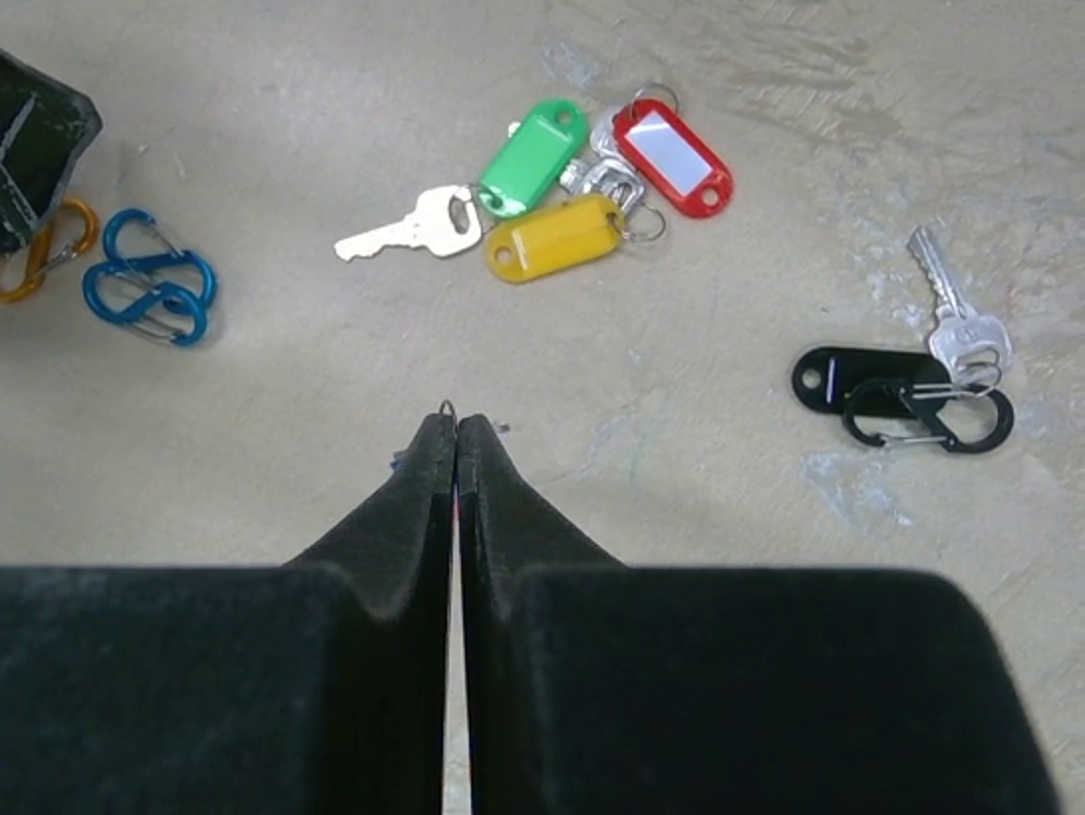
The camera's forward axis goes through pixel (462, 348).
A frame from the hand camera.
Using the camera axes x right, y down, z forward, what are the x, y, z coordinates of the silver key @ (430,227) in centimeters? (-1.2, -4.3, 28.0)
